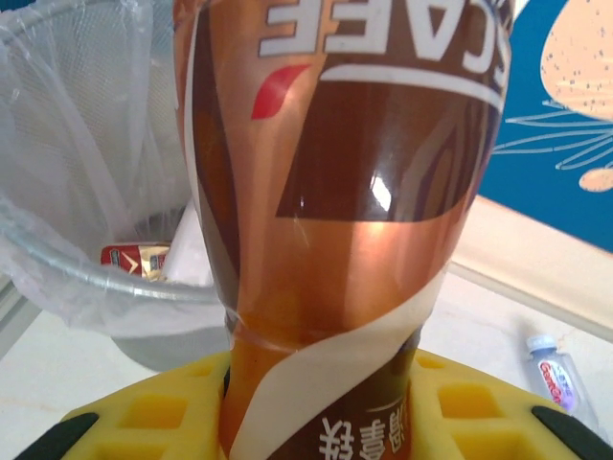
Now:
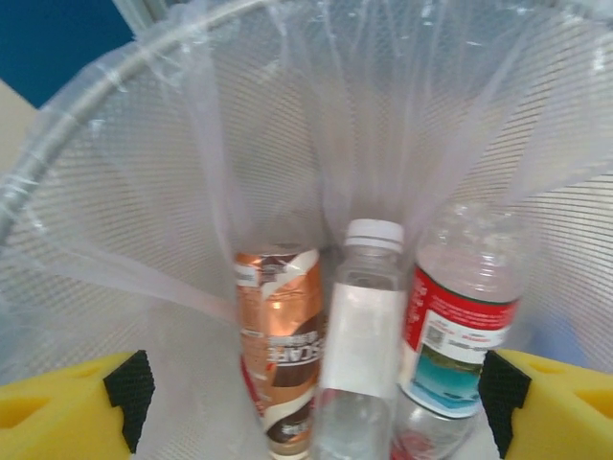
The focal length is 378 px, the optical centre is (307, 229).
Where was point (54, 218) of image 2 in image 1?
[45, 40]
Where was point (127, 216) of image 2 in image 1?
[78, 71]
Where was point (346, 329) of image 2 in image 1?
[193, 221]
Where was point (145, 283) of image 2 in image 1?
[71, 120]
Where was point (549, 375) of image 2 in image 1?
on the gripper
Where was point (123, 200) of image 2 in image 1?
[79, 60]
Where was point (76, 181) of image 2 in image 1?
[62, 31]
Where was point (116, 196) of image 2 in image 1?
[77, 55]
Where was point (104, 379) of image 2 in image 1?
on the gripper
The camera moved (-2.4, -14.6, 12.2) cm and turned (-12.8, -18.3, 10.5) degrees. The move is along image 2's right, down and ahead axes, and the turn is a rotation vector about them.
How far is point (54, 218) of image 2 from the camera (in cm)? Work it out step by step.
Same point in image 1: (45, 40)
Lens distortion: small
Without the rotation = (45, 40) rotated by (12.8, 18.3, -10.5) degrees = (142, 6)
Disparity in y = 6 − 218 = -212 px
Pixels from centre = 6 − 229 = -223 px
Depth = (focal length × move down − pixels from centre × move ahead) ÷ disparity = (378 × (-14.6) − (-223) × 12.2) ÷ (-212) = (-5518.8 − (-2720.6)) ÷ (-212) = -2798.2 ÷ (-212) = 13.2 cm
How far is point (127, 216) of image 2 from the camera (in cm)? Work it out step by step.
Same point in image 1: (78, 71)
Lens distortion: small
Without the rotation = (78, 71) rotated by (12.8, 18.3, -10.5) degrees = (175, 27)
Disparity in y = 27 − 216 = -189 px
Pixels from centre = 27 − 229 = -202 px
Depth = (focal length × move down − pixels from centre × move ahead) ÷ disparity = (378 × (-14.6) − (-202) × 12.2) ÷ (-189) = (-5518.8 − (-2464.4)) ÷ (-189) = -3054.4 ÷ (-189) = 16.2 cm
